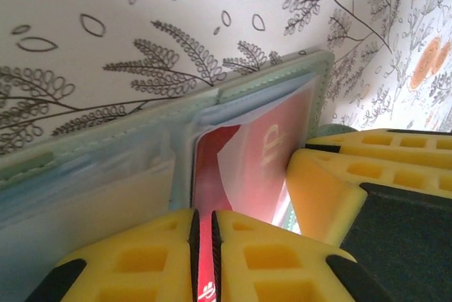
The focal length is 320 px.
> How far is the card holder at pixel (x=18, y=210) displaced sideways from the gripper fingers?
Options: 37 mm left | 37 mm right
37 mm left
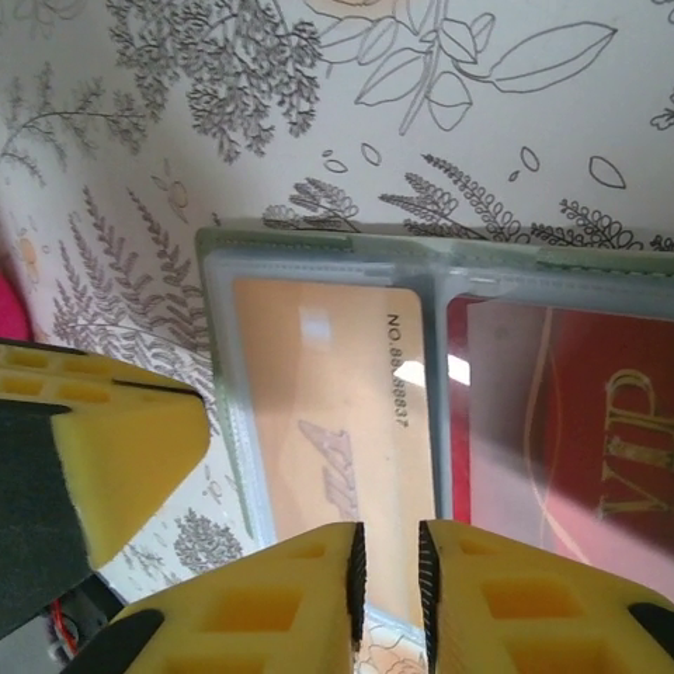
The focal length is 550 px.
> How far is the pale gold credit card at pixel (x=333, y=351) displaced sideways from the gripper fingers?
14 mm left.
